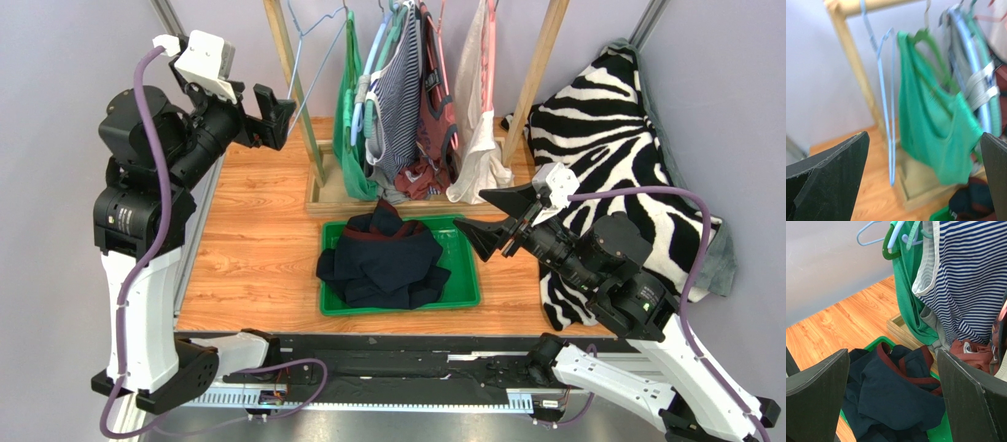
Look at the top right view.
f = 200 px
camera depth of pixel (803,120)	75.6 cm
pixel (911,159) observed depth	72.5 cm
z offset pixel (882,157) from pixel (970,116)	47.7 cm
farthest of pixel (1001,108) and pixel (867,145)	pixel (1001,108)
